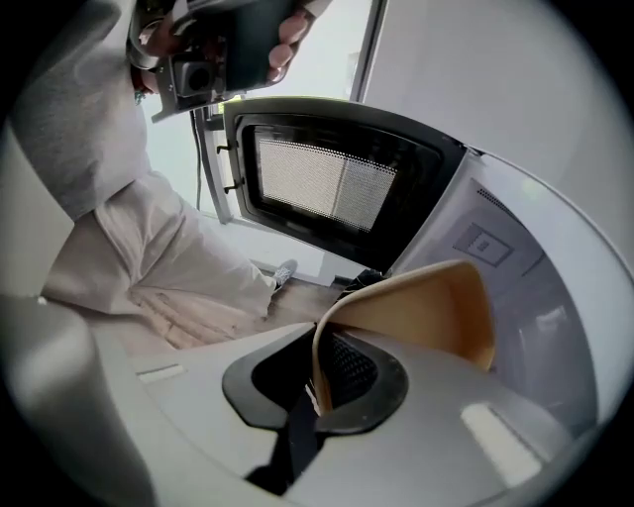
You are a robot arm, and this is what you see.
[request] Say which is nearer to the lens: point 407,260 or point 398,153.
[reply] Point 398,153.
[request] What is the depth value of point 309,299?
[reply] 97.2cm.
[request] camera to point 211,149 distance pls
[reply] 77.3cm.
